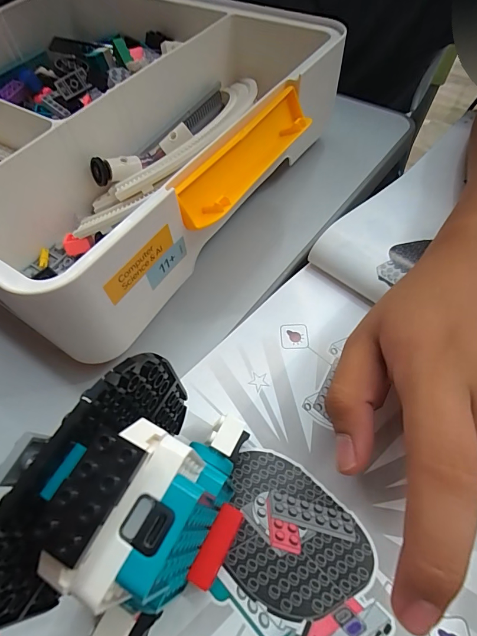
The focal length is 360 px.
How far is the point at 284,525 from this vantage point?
16.8cm

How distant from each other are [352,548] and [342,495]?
0.85 inches

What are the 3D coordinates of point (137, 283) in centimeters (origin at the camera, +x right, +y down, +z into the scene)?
(-5.2, -1.8, 18.6)

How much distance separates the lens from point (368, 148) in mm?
316

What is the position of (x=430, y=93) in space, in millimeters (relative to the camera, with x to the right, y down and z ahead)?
(360, -421, 675)

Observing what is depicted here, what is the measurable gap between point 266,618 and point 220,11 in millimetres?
430

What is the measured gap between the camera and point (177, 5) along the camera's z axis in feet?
1.09

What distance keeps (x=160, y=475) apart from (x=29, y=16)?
506mm

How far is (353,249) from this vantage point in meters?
0.23

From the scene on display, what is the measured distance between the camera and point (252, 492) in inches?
6.94

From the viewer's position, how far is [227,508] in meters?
0.16

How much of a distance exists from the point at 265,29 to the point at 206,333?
0.27 m

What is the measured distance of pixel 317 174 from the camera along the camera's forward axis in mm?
308

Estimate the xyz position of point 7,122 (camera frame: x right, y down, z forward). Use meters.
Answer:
(-0.191, -0.162, 0.299)

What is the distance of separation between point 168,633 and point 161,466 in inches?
3.80

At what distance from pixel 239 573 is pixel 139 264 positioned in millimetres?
150

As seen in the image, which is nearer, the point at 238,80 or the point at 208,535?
the point at 208,535

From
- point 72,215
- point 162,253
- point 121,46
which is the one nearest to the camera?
point 162,253

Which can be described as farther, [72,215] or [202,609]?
[72,215]

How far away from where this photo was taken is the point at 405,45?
1.150 feet

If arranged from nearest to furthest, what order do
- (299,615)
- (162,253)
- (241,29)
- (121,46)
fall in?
(299,615) → (162,253) → (241,29) → (121,46)

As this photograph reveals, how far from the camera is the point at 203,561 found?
148 millimetres

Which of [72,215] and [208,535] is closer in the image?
[208,535]
